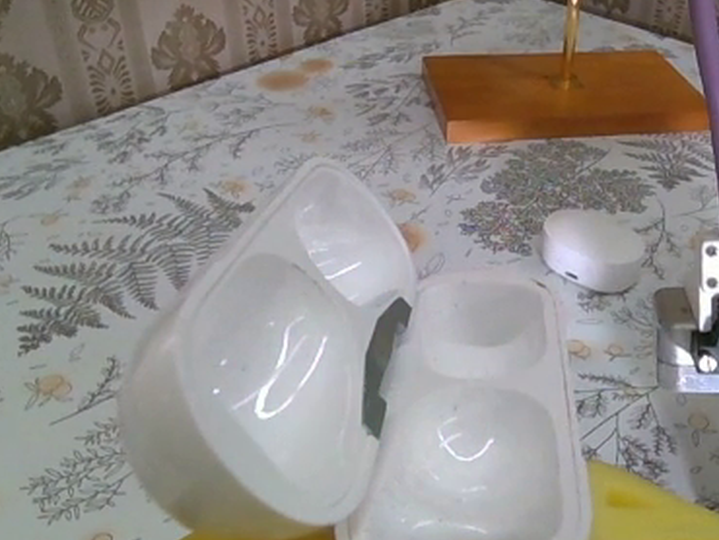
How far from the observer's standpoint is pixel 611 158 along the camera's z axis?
522 mm

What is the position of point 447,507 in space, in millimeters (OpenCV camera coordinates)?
(8, 20, 64)

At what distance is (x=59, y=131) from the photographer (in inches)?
22.29

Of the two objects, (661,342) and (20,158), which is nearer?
(661,342)

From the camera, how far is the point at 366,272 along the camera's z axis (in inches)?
3.74

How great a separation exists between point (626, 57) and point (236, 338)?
0.641 meters

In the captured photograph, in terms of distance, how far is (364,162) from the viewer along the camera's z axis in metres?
0.523

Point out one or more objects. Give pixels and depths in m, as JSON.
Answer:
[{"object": "open case", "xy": [455, 445], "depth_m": 0.068}]

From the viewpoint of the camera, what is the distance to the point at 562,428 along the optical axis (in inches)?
2.73

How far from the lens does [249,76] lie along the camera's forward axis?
2.095ft

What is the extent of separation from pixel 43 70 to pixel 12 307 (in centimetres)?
22.0

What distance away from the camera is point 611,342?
1.231 feet

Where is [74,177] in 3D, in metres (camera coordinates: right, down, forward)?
(-0.183, -0.061, 0.516)

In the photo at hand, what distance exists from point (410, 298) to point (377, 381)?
0.069 ft

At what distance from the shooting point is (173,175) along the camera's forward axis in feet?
1.692

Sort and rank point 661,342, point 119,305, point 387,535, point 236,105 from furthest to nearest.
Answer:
point 236,105
point 119,305
point 661,342
point 387,535

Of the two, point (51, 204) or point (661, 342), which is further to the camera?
point (51, 204)

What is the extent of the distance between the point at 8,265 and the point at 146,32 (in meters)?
0.239
